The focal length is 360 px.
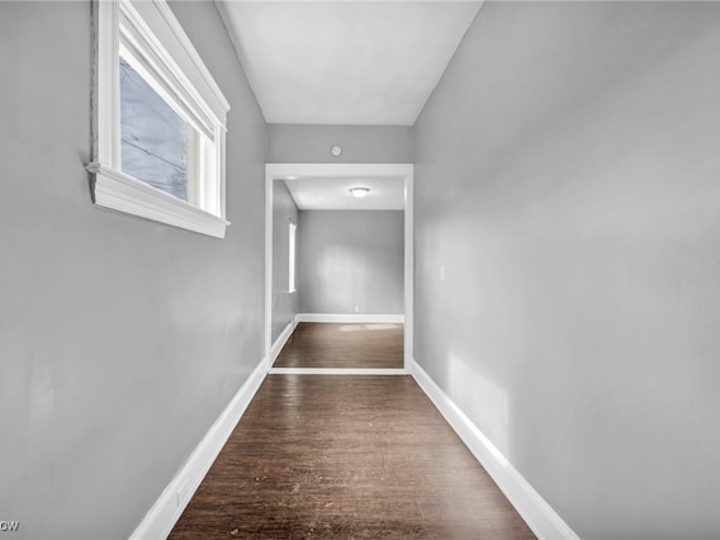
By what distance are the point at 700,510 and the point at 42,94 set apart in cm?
187

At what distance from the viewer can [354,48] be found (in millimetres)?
2587

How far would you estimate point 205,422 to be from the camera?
6.42 feet

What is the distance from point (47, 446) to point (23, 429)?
10 centimetres

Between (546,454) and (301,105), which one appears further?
(301,105)

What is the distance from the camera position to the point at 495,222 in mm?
1986

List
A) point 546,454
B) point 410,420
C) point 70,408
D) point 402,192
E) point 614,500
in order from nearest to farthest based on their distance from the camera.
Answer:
point 70,408 → point 614,500 → point 546,454 → point 410,420 → point 402,192

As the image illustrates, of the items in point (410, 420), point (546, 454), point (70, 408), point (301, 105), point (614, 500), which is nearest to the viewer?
point (70, 408)

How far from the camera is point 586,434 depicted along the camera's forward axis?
1.27 metres

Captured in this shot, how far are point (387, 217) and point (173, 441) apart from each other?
23.1 ft

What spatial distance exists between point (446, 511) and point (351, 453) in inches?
26.1

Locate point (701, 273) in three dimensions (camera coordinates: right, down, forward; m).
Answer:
(0.82, 0.01, 0.88)

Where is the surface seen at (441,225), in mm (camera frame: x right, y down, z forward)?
(660, -365, 2928)

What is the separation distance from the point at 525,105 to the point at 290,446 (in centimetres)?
226

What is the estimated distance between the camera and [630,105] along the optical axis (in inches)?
42.6

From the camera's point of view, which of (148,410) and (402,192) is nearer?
(148,410)

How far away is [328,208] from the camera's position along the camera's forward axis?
794cm

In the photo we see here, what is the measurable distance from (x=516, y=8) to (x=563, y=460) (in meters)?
2.04

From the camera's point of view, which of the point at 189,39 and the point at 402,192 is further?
the point at 402,192

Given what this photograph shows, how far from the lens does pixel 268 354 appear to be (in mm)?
3733

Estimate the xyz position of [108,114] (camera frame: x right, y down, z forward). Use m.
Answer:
(-0.75, -0.46, 1.06)

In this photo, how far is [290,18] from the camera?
7.45 feet

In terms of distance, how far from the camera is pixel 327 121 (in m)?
3.79
